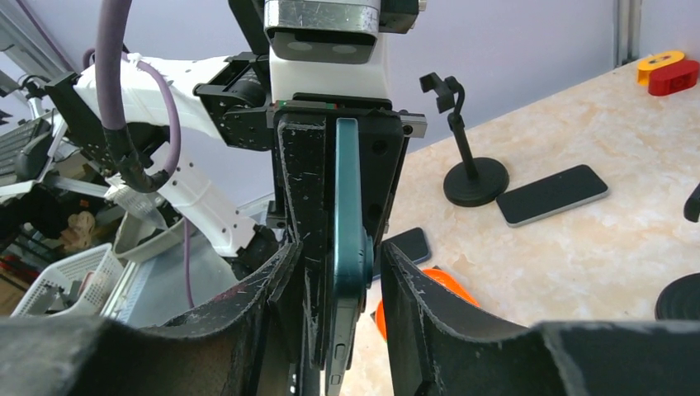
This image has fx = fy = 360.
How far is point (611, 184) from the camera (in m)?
0.520
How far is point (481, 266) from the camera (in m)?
0.523
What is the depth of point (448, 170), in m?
0.697
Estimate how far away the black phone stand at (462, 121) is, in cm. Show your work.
Actual span ≈ 21.6 cm
Edge pixels: (453, 76), (480, 205)
Span in pixels = √((480 − 453)² + (205 − 76)²) = 132 px
Depth = focal length × actual span ÷ span in pixels = 360 × 21.6 ÷ 132 = 58.9 cm
